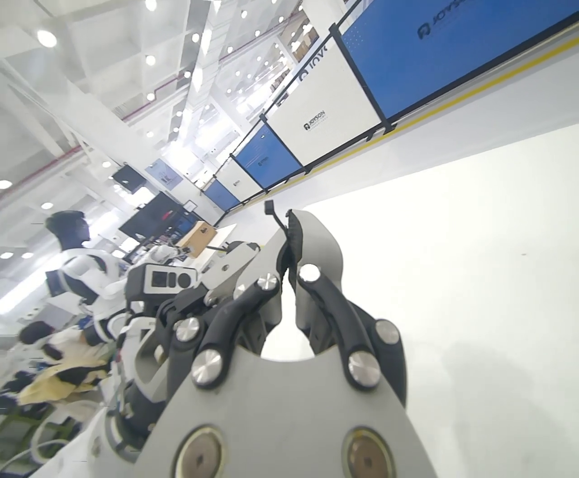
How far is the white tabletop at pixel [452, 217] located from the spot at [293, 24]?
approximately 705.8 cm
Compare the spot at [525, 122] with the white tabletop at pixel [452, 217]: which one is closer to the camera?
the white tabletop at pixel [452, 217]
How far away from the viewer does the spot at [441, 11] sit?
approximately 147.5 cm
